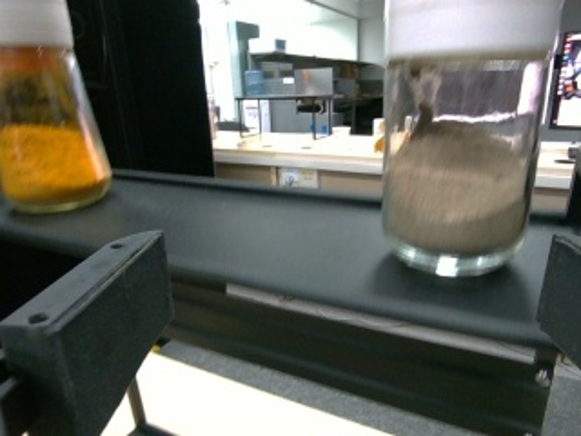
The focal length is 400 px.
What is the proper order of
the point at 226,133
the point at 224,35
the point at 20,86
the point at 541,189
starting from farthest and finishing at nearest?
the point at 224,35
the point at 226,133
the point at 541,189
the point at 20,86

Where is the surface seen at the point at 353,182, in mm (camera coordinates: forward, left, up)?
(1525, -245, 138)

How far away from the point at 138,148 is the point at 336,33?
474.2 cm

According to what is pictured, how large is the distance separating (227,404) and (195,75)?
103.4cm

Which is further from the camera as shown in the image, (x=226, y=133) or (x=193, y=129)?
(x=226, y=133)

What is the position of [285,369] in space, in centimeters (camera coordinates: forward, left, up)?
(27.6, 0.3, -10.6)

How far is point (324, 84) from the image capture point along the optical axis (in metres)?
4.028

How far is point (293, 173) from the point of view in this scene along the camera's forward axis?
168.6cm

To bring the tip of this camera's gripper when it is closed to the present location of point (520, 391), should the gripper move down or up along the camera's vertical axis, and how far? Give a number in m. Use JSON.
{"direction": "down", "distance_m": 0.086}

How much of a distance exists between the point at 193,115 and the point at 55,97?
110.2cm

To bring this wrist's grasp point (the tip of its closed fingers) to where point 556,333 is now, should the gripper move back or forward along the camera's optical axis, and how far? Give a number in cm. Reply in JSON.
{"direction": "back", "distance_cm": 2.5}

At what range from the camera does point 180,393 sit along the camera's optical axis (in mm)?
482

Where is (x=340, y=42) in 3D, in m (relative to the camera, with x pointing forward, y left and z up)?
(5.405, -0.695, 2.420)

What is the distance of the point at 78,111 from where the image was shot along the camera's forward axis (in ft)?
0.780

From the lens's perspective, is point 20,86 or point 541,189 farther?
point 541,189

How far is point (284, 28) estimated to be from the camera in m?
5.066

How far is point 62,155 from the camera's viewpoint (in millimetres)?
232

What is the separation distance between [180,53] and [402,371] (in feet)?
4.011

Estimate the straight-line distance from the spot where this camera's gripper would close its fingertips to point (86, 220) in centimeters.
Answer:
17.7

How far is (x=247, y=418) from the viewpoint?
43.9cm

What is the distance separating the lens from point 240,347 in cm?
29.6

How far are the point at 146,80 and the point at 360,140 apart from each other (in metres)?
1.003

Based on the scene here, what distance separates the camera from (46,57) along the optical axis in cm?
22.1

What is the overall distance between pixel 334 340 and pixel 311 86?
160.31 inches

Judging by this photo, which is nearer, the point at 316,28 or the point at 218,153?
the point at 218,153

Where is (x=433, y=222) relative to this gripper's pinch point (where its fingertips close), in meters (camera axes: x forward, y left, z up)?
(0.033, -0.037, 0.005)

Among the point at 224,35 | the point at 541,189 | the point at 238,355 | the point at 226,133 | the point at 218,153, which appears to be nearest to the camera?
the point at 238,355
